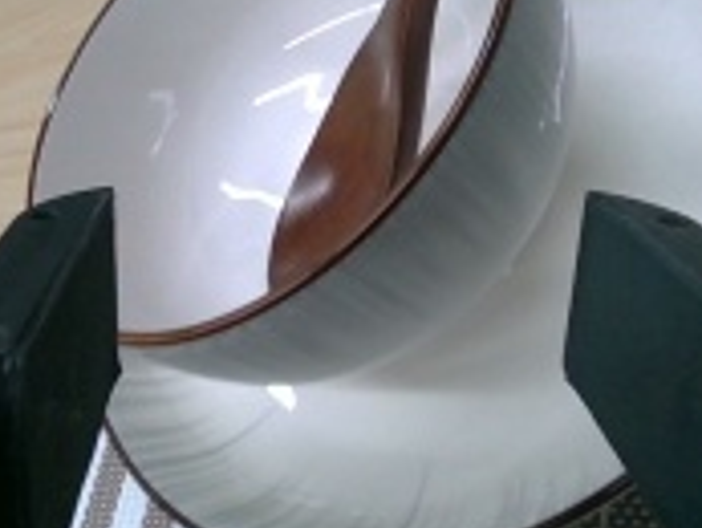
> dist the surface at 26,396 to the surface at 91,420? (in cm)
Roughly 2 cm.
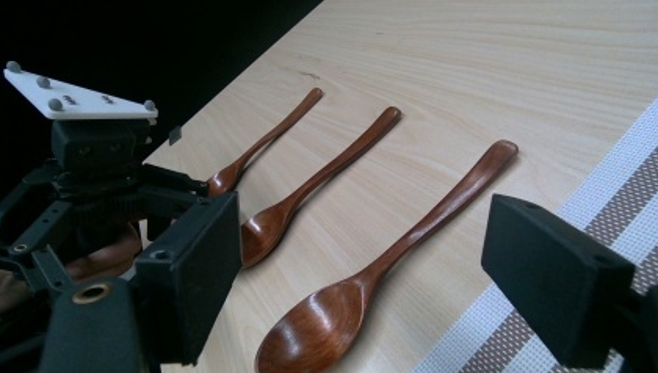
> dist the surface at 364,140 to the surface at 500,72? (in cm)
Roughly 11 cm.
